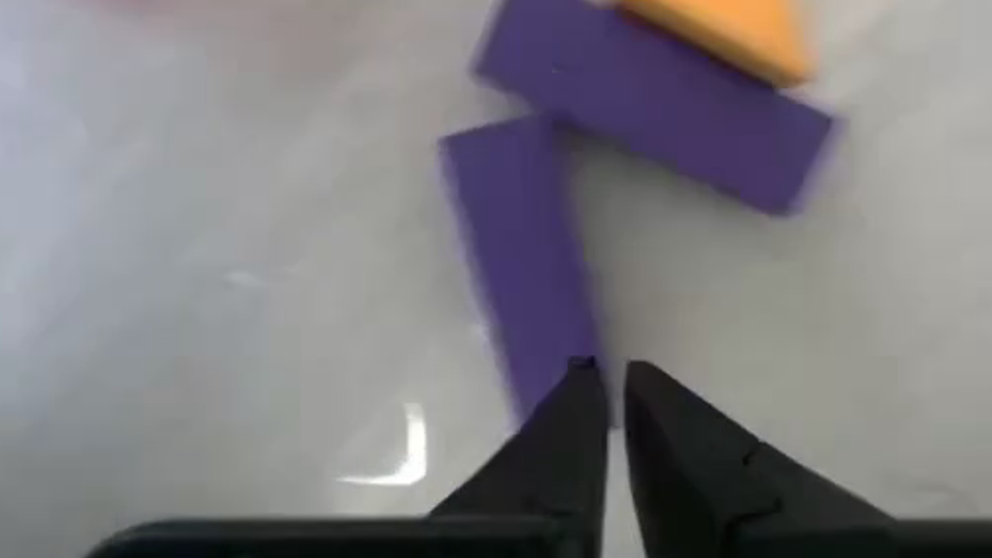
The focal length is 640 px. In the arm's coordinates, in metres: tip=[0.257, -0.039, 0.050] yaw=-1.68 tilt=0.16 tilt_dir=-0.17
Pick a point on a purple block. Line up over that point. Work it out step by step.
Purple block: at (517, 260)
Going straight down, the gripper lands at: (600, 327)
Error right in the image: about -0.019 m
Error up in the image: about 0.016 m
Image right, in the arm's axes = (cos(yaw), sin(yaw)) = (cos(-1.68), sin(-1.68)) = (-0.109, -0.994)
Image up, in the arm's axes = (-sin(yaw), cos(yaw)) = (0.994, -0.109)
Move = error right * image right + error up * image up = -0.019 * (-0.109, -0.994) + 0.016 * (0.994, -0.109) = (0.018, 0.017) m
New position = tip + move = (0.257, -0.039) + (0.018, 0.017) = (0.275, -0.022) m
Length of the move = sqrt(0.018^2 + 0.017^2) = 0.025 m
Lined up to begin with (within 0.02 m)? 0.025 >= 0.02, so no
